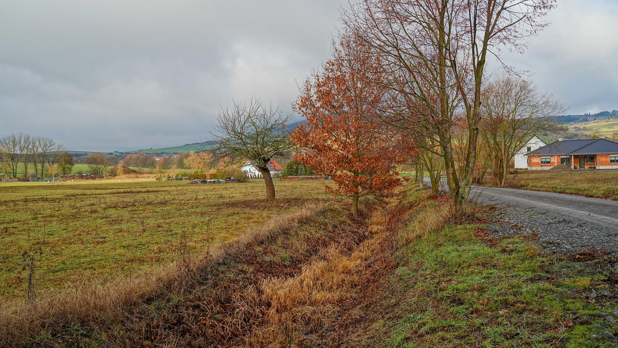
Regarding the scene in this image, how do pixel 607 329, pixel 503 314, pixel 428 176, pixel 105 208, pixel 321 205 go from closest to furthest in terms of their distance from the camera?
pixel 607 329 < pixel 503 314 < pixel 321 205 < pixel 105 208 < pixel 428 176

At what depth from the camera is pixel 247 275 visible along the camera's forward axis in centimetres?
691

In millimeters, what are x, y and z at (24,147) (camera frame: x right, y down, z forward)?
(-77153, -7221, 78938)

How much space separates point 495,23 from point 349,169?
24.6 ft

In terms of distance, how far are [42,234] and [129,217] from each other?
4004 mm

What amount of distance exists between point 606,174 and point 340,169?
89.6 feet

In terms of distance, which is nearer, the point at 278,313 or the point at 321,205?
the point at 278,313

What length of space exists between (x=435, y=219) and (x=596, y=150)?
54.1m

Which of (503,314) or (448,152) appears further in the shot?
(448,152)

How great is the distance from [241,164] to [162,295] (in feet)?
56.1

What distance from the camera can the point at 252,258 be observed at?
26.0ft

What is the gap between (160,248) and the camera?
9.20 meters

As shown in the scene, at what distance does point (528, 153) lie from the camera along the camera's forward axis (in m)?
42.6

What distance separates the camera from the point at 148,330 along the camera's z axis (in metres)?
4.81

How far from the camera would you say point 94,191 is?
1351 inches

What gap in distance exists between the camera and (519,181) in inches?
973

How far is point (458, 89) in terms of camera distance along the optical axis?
11.4 metres

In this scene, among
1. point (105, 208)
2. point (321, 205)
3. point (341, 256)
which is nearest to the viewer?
point (341, 256)

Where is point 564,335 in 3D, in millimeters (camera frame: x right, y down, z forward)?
(2681, 1694, 3047)

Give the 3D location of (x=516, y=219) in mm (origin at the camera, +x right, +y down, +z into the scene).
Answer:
(5842, 1285, 8188)

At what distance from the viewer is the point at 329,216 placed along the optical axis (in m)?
13.9

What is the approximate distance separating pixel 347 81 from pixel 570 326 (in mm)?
12117

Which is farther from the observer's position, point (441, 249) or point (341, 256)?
point (341, 256)
